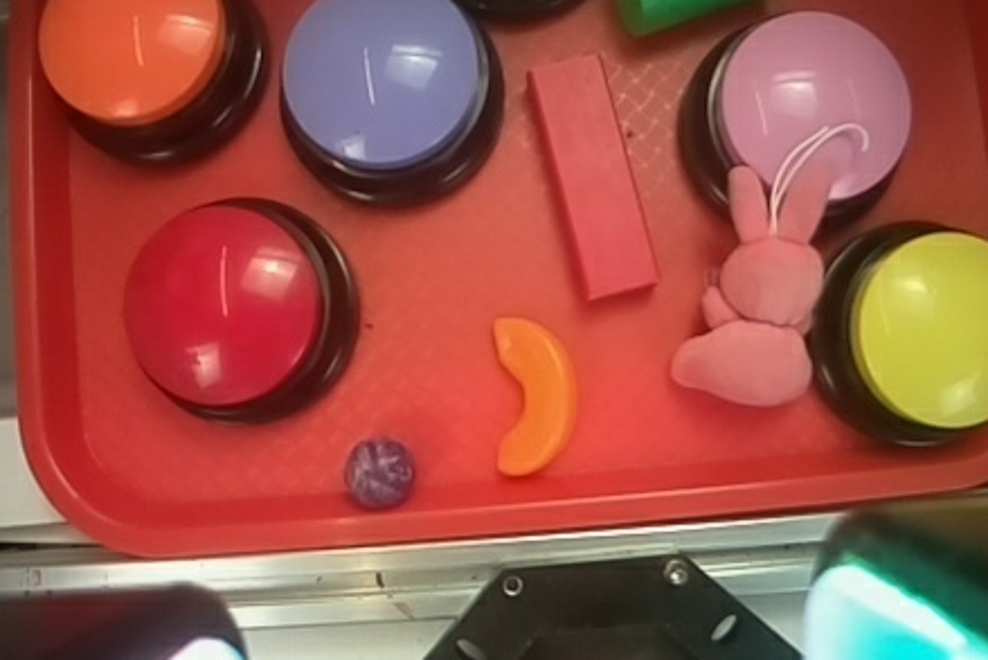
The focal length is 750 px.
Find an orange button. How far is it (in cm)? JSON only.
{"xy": [131, 32], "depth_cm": 26.4}
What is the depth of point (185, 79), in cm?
26.6
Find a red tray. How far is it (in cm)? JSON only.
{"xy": [59, 467], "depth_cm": 27.7}
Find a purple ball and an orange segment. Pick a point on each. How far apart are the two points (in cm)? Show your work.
Purple ball: pixel (381, 471), depth ~ 27.2 cm
Orange segment: pixel (534, 393), depth ~ 28.6 cm
Gap across the image ~ 6.3 cm
Depth gap = 28.6 - 27.2 = 1.4 cm
Total distance = sqrt(gap across the image**2 + depth gap**2) = sqrt(6.3**2 + 1.4**2) = 6.5 cm
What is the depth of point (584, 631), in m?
0.26
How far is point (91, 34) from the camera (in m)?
0.27
